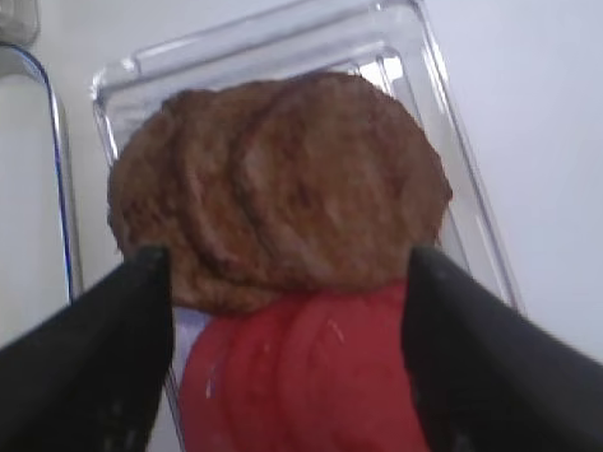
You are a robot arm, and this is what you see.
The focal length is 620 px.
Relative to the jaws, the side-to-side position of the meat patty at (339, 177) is 2 centimeters to the right.
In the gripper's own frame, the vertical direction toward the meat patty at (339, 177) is down.
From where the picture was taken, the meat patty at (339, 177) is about 23 centimeters away.
